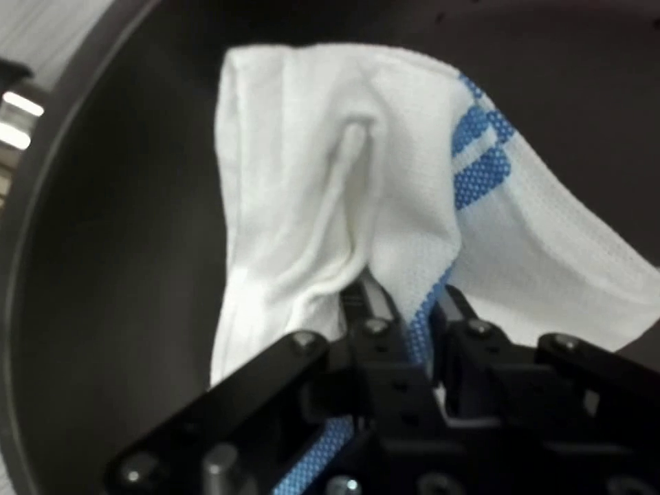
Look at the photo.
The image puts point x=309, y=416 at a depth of 0.120 m.
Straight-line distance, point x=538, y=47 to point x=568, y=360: 0.088 m.
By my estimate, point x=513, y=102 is 0.154 m from the camera.
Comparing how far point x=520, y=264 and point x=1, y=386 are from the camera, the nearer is point x=1, y=386.
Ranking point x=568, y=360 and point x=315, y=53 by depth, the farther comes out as point x=315, y=53.
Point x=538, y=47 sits 0.148 m from the camera.
